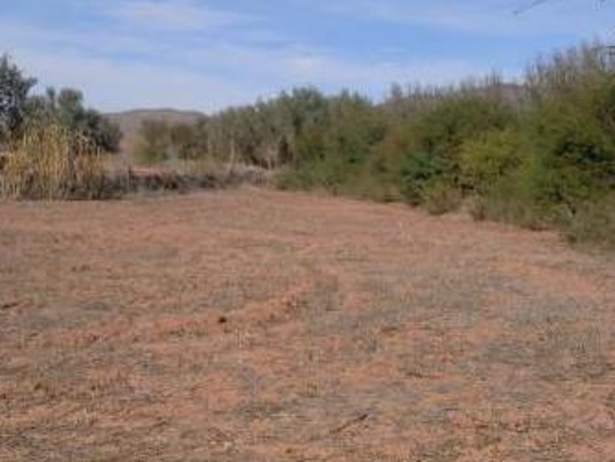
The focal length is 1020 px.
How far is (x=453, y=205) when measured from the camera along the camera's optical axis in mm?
28387

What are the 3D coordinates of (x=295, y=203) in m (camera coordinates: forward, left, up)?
(31.09, 0.37, 0.84)

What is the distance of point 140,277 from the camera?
39.9 feet

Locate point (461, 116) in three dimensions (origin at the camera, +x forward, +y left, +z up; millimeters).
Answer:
(29347, -4377, 3259)

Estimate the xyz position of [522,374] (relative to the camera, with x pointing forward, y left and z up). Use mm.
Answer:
(7553, -1568, -1052)

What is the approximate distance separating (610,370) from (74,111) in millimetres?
35349

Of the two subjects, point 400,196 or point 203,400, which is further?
point 400,196

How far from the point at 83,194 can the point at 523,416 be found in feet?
82.8

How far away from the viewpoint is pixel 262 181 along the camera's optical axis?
4209 cm

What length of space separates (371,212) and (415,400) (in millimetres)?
21355

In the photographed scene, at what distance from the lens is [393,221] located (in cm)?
2422

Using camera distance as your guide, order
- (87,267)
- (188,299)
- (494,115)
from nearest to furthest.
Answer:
1. (188,299)
2. (87,267)
3. (494,115)

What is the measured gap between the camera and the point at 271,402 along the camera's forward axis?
6.60 m

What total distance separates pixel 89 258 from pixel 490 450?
922 cm

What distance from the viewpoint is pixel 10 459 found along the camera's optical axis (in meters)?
5.30

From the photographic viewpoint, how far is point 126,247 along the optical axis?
15.7m

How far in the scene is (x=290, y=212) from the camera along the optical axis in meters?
26.2

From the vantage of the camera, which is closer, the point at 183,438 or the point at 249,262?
the point at 183,438

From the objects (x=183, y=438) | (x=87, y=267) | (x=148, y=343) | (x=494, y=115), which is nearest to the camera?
(x=183, y=438)

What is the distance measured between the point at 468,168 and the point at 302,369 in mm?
20396

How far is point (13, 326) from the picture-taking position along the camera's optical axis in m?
8.76

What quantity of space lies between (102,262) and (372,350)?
6.28 meters

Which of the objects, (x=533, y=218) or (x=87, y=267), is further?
(x=533, y=218)
